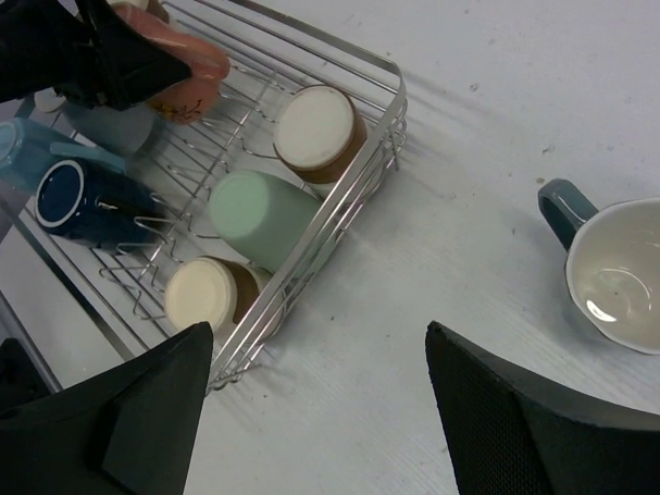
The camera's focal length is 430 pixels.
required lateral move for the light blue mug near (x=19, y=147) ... left
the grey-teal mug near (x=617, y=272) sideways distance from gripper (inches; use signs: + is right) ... +8.7
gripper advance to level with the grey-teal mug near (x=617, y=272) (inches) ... 4.6
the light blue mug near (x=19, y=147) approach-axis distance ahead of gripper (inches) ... 10.9
